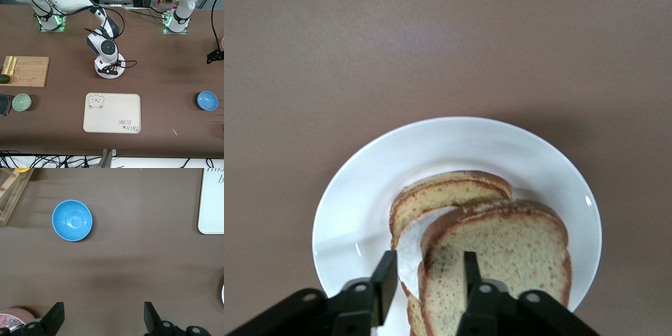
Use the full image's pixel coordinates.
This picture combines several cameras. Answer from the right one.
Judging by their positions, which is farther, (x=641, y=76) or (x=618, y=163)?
(x=618, y=163)

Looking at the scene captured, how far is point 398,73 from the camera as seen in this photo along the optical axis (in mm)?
200

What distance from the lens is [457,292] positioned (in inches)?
7.25

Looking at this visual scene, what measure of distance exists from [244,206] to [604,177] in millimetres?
309

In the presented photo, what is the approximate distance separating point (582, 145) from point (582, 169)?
2.1 cm

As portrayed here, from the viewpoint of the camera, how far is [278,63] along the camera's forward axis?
198mm

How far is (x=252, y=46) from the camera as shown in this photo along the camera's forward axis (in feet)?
0.637

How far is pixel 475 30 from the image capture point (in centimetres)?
19.2

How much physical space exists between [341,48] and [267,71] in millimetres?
59

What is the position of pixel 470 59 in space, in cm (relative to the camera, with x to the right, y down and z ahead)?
(1.5, -8.0, 19.8)

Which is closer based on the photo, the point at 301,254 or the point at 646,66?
the point at 646,66

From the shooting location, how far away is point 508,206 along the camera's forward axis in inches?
7.19

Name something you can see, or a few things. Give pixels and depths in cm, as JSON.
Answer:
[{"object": "plate", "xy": [357, 210], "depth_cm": 20.7}]

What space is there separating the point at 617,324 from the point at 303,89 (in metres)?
0.364

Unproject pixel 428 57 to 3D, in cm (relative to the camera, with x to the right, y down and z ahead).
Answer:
(-1.5, -8.1, 19.7)

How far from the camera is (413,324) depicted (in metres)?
0.219

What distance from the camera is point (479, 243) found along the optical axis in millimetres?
181

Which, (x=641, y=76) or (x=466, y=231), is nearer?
(x=466, y=231)
